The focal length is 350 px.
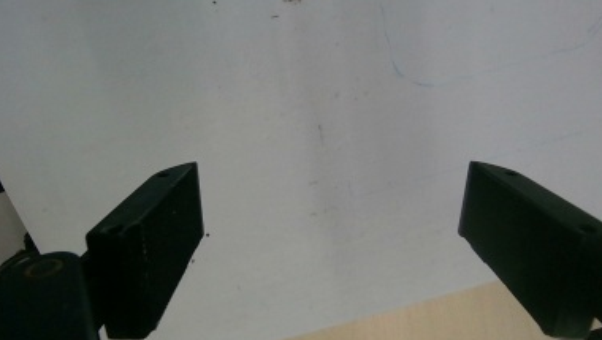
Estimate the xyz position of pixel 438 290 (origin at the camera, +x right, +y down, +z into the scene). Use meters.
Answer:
(0.125, 0.110, 0.316)

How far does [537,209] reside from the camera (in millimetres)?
74

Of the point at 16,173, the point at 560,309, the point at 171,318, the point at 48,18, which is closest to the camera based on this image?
the point at 560,309

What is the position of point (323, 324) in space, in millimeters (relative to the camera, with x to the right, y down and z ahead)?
(21, 140, 314)

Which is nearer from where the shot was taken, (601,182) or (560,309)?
(560,309)

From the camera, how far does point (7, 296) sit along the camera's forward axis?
0.055 m

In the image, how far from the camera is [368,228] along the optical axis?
289 millimetres

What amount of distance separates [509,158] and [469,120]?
0.169ft

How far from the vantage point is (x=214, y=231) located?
27.6cm

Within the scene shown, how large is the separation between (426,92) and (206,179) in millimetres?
181

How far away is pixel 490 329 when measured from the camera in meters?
0.339

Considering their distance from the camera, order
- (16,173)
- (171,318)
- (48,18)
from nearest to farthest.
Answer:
(48,18) → (16,173) → (171,318)

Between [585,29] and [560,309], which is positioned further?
[585,29]

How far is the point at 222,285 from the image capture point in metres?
0.292

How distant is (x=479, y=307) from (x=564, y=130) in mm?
177

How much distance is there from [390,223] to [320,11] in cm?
17.5

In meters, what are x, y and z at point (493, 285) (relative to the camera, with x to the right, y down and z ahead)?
(0.180, 0.108, 0.322)

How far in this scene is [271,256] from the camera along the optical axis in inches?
11.35

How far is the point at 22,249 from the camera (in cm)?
83.9

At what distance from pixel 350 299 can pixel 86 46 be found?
286 millimetres

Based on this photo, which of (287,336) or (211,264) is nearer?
(211,264)

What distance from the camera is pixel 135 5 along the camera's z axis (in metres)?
0.223

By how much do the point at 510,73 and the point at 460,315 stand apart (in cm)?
22.4
